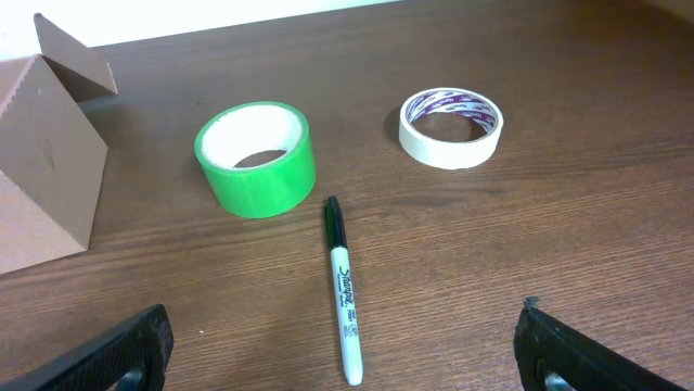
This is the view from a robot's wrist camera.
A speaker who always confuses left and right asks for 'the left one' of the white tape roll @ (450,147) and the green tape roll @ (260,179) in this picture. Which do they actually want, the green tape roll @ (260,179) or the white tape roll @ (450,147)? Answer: the white tape roll
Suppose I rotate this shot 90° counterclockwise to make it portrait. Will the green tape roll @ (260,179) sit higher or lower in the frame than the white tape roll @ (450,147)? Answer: lower
